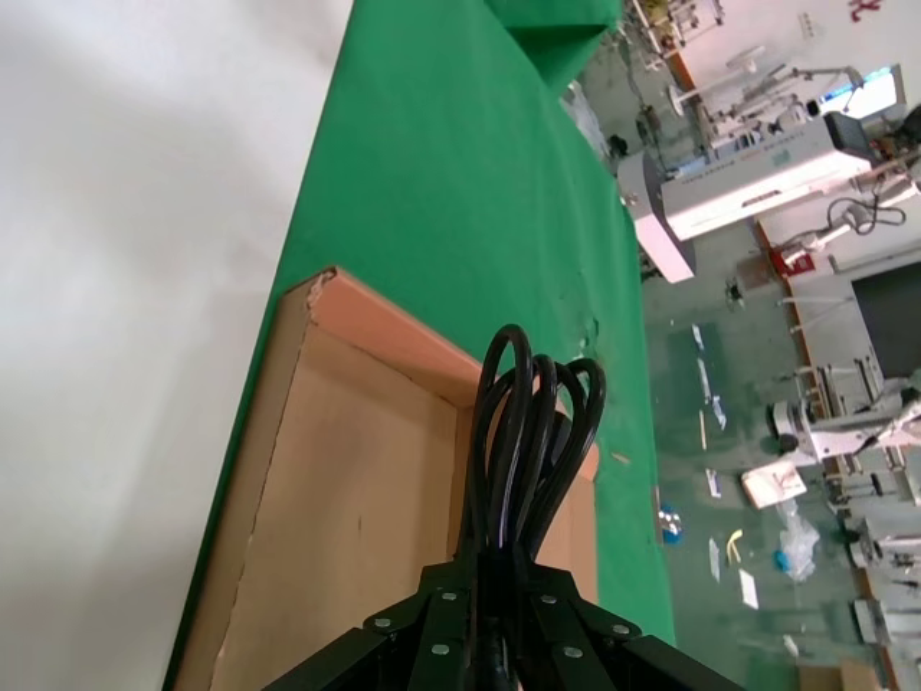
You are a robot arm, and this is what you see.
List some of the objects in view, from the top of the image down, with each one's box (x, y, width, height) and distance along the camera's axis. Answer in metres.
- lit computer screen: [817, 66, 88, 53]; 5.397 m
- white machine: [617, 112, 258, 170]; 2.542 m
- cardboard box: [174, 269, 423, 422]; 0.347 m
- white machine: [771, 399, 150, 63]; 4.531 m
- clear plastic bag: [777, 500, 42, 83]; 4.089 m
- white paper piece: [738, 569, 20, 40]; 3.277 m

